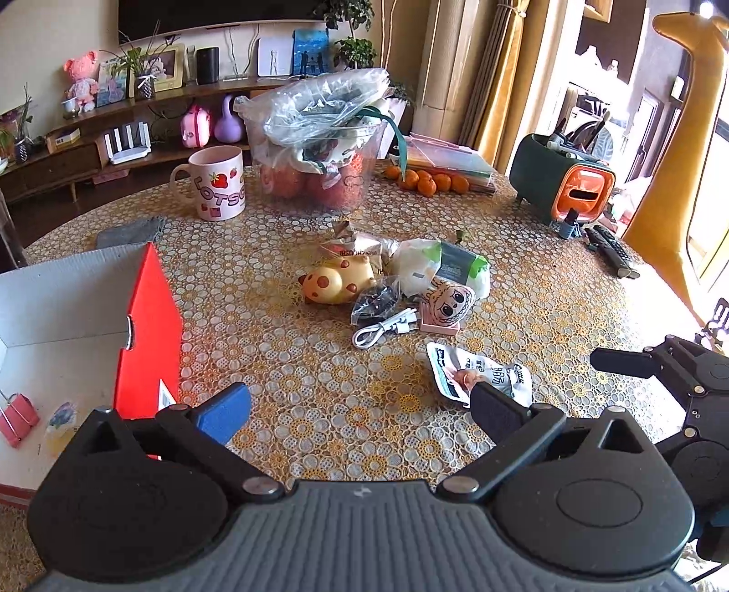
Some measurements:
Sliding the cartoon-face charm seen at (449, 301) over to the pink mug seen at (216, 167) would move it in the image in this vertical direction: up.
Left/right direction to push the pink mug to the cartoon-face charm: right.
